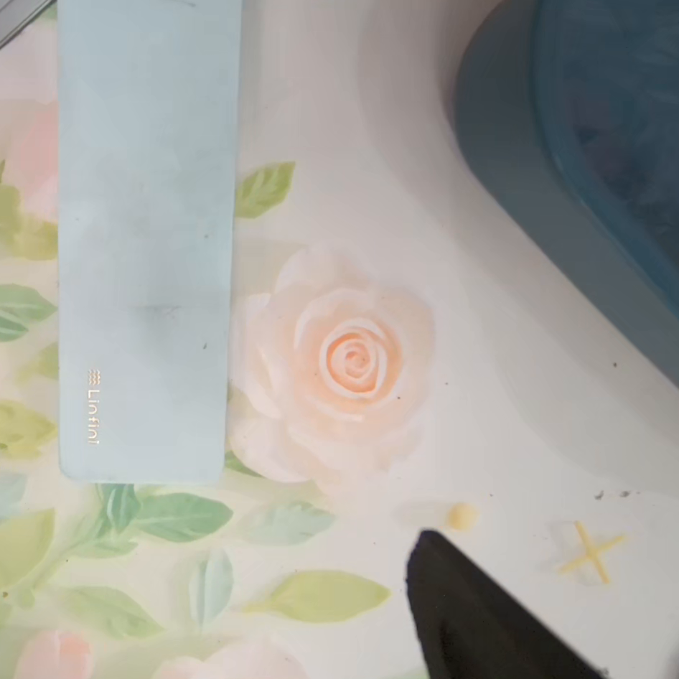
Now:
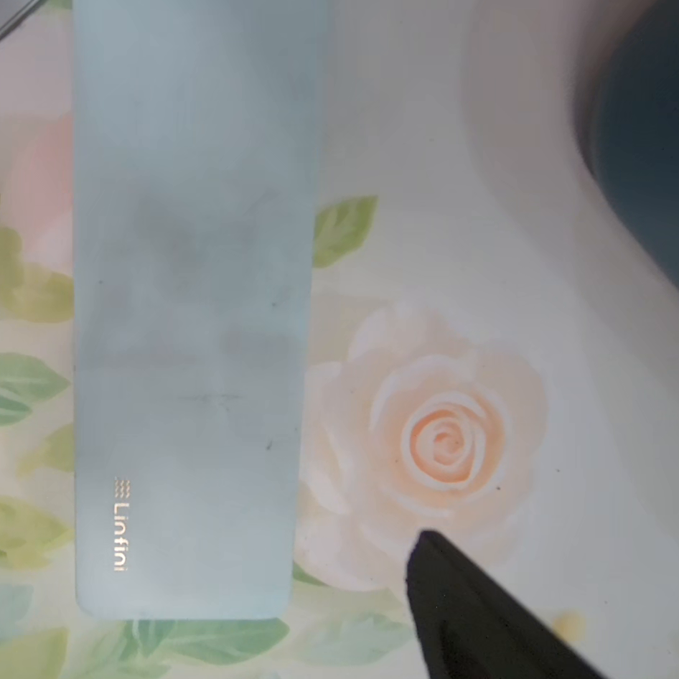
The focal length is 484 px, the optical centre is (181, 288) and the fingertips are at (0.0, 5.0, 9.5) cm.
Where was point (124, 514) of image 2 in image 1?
[96, 398]
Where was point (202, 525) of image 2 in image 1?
[155, 408]
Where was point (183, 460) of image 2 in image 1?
[140, 357]
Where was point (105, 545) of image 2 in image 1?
[81, 423]
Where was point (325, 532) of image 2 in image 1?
[260, 432]
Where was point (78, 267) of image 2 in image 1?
[61, 208]
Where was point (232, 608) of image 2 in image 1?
[177, 472]
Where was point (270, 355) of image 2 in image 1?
[204, 275]
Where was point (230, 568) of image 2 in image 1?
[177, 442]
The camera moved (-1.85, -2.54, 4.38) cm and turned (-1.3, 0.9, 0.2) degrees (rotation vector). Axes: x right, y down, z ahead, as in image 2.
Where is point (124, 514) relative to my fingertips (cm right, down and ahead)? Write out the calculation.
Same point in image 1: (96, 398)
Lens distortion: small
Without the rotation = (96, 398) rotated by (1.3, -0.9, -0.2) degrees = (89, 387)
Shift in y = 387 - 514 = -127 px
Pixels from centre = 387 - 288 = 99 px
Depth = (focal length · move down - pixels from centre · move ahead) / shift = (484 · (-2.54) - 99 · 4.38) / (-127) = (-1229.36 - 433.62) / (-127) = -1662.98 / (-127) = 13.1 cm
Right of the camera ≈ -1.5 cm
Down from the camera ≈ 5.7 cm
From the fingertips = (right, down, depth) - fingertips = (-1.5, 5.7, 13.1) - (0.0, 5.0, 9.5) = (-1.5, 0.7, 3.6) cm
If I closed now, would that point be between the fingertips? no
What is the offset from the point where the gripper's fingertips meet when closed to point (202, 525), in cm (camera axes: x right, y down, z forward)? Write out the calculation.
Same point in image 1: (155, 408)
Lens distortion: small
Without the rotation = (155, 408) rotated by (1.3, -0.9, -0.2) degrees = (148, 397)
Shift in y = 397 - 525 = -128 px
Pixels from centre = 397 - 288 = 109 px
Depth = (focal length · move down - pixels from centre · move ahead) / shift = (484 · (-2.54) - 109 · 4.38) / (-128) = (-1229.36 - 477.42) / (-128) = -1706.78 / (-128) = 13.3 cm
Right of the camera ≈ 0.6 cm
Down from the camera ≈ 6.2 cm
From the fingertips = (right, down, depth) - fingertips = (0.6, 6.2, 13.3) - (0.0, 5.0, 9.5) = (0.6, 1.2, 3.8) cm
If I closed now, would that point be between the fingertips? no
